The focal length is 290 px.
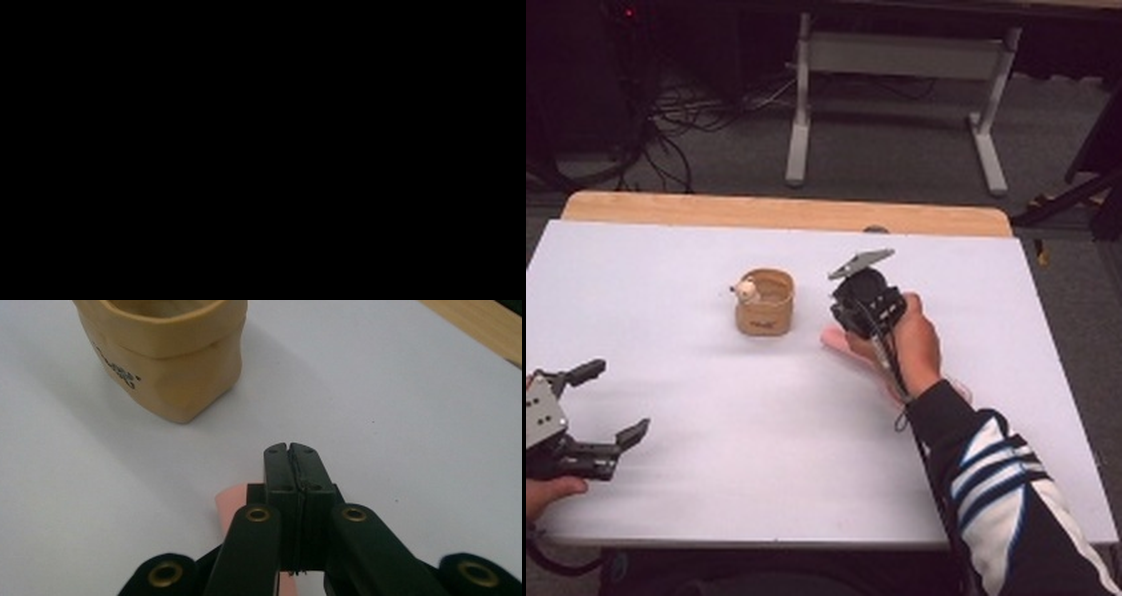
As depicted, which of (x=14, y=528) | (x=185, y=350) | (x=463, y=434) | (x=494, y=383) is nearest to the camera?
(x=185, y=350)

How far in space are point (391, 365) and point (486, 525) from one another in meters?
0.119

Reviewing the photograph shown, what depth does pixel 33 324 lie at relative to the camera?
186 millimetres

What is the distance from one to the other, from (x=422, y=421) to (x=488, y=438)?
48 millimetres

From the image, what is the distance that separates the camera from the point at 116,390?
0.175 metres

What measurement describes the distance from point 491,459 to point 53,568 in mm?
258

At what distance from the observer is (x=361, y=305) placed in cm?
23.0

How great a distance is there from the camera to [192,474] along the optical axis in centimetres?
16.0

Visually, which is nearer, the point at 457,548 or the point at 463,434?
the point at 457,548

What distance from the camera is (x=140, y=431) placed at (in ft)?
0.545

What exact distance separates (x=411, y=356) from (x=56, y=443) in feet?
0.788

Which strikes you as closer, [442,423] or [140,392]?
[140,392]

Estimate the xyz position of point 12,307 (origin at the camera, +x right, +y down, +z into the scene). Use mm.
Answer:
(-162, -92, 190)

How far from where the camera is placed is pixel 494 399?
8.19 inches

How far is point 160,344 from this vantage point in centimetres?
11.0

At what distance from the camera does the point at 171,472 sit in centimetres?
15.9

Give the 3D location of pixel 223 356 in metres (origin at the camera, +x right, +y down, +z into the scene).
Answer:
(-0.018, -0.043, 0.137)

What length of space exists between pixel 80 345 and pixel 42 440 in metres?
0.067

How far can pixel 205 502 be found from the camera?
0.155 m

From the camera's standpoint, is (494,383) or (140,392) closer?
(140,392)

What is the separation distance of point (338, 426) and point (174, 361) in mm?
108

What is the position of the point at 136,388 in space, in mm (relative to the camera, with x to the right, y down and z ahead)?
(-62, -29, 143)

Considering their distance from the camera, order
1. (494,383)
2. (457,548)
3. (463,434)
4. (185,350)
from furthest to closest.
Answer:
(494,383), (463,434), (457,548), (185,350)
